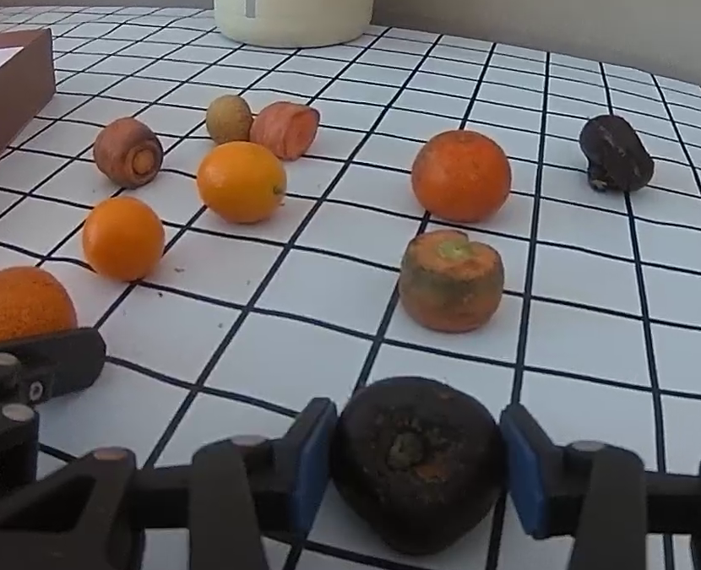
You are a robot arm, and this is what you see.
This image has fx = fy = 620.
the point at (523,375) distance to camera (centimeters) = 19.5
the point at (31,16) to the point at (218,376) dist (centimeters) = 57.6
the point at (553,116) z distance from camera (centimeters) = 37.8
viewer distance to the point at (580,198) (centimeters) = 29.2
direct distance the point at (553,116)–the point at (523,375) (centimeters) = 24.1
